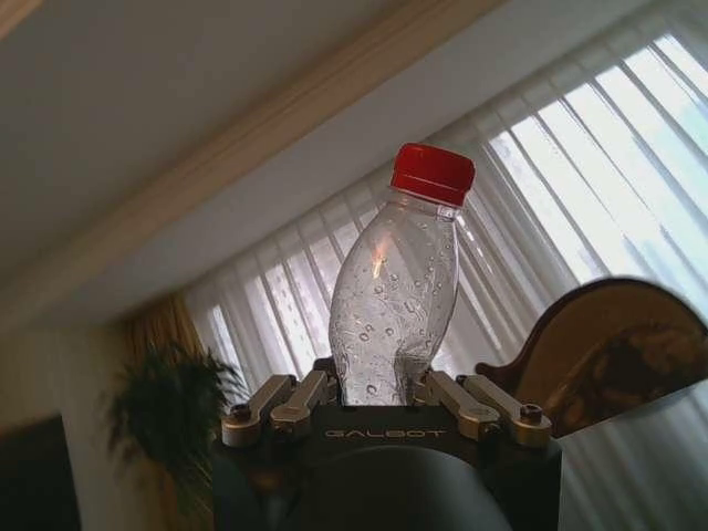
Query: what is distance of the spot at (524,289) to the camera
1. 1.1 m 2. 1.6 m 3. 2.4 m
Result: 3
Query: Which one is deeper in the image, the spot at (467,21) or the spot at (528,257)?
1. the spot at (528,257) 2. the spot at (467,21)
Result: 1
Query: Please tell me the depth of the spot at (477,220) as seen from the camera.
1. 2.6 m 2. 5.1 m
Result: 1
Query: If you stretched a string from the spot at (607,210) straight to the spot at (658,351), how long would it be?
1. 1.2 m 2. 2.2 m
Result: 1
Query: Not the pixel distance, the real one: how far is the spot at (524,289) from the spot at (477,220)?
1. 0.5 m 2. 0.3 m
Result: 1
